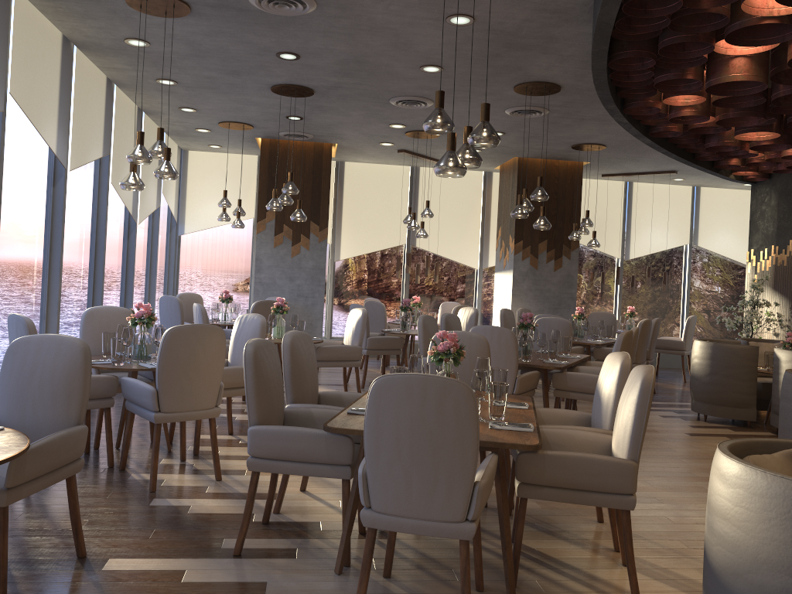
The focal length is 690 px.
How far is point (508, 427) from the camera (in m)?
3.216
